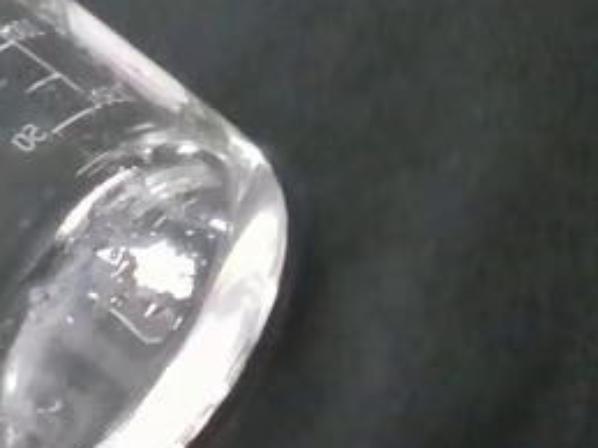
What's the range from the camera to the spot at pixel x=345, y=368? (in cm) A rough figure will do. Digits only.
18

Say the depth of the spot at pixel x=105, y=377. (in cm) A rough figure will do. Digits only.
19

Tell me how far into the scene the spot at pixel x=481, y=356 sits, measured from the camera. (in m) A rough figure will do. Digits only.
0.17

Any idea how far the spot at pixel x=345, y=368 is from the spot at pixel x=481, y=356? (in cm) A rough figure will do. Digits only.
2

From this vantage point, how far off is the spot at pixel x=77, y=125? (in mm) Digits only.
189

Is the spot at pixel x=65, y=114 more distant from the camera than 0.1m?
Yes

